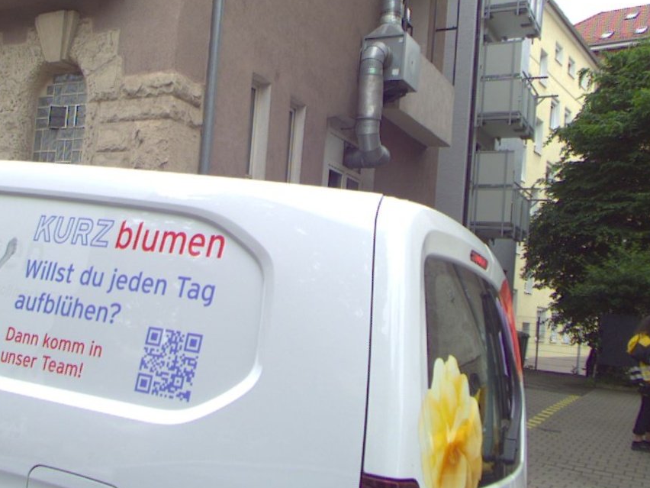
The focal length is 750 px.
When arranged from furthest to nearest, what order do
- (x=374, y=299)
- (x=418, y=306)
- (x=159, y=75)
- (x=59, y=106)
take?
(x=59, y=106) > (x=159, y=75) > (x=418, y=306) > (x=374, y=299)

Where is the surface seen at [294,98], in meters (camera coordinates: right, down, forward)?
(-0.43, -1.81, 9.92)

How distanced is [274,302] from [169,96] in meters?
6.21

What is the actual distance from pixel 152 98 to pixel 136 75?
1.25ft

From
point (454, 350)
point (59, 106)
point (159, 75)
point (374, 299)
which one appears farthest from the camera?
point (59, 106)

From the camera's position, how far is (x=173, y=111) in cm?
747

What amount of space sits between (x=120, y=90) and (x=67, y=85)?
1056 mm

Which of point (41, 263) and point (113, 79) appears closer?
point (41, 263)

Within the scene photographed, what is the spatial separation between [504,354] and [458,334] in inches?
18.7

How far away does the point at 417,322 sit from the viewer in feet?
5.25

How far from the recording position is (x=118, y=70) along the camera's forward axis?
7.83 metres

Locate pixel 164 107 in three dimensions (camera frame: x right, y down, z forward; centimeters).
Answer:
(-164, -133, 748)

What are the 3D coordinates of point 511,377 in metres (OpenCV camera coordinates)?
(0.51, 0.36, 2.19)

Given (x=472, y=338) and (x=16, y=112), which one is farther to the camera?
(x=16, y=112)

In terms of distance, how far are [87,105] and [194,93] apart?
1.35m

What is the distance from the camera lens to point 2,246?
6.60ft

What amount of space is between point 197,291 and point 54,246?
1.89ft

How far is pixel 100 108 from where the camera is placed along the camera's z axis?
7914mm

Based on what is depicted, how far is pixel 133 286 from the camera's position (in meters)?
1.70

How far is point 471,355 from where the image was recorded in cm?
191

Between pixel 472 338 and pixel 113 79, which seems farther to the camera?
pixel 113 79

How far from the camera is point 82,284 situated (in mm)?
1779

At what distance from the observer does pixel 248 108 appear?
8744 millimetres
